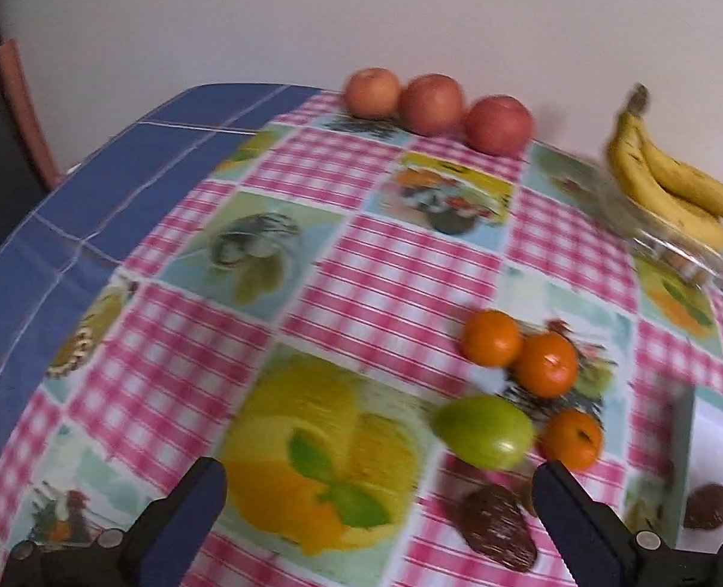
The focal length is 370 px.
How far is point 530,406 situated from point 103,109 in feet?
3.282

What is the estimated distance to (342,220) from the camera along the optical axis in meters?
0.292

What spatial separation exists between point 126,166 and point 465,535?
1.668ft

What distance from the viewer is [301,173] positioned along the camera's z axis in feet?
1.092

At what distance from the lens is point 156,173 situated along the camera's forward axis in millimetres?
359

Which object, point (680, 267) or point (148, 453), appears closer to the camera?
point (148, 453)

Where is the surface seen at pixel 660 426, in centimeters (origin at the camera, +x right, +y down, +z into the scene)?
(21.3, 8.5, 18.4)

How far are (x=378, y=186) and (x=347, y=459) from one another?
0.750 ft

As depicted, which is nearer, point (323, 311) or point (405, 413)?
point (405, 413)

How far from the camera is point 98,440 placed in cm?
18.0

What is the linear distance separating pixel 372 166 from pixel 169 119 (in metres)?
0.356

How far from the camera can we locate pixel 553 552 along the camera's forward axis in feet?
0.470

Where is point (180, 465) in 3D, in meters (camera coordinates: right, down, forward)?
(-0.106, 0.094, 0.175)

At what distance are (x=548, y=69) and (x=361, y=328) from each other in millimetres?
388

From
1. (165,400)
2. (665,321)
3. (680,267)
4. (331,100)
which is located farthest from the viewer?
(331,100)

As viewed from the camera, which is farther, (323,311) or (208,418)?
(323,311)

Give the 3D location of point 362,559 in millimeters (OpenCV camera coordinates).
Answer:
(-1, 131, 148)

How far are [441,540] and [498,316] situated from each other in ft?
0.428

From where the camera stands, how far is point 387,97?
1.257ft

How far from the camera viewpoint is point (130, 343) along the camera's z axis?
22.5 cm

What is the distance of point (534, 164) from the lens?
37.3 cm

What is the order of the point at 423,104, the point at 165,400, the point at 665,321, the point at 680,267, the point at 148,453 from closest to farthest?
the point at 148,453, the point at 165,400, the point at 665,321, the point at 680,267, the point at 423,104

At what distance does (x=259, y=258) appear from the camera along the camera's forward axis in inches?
10.61
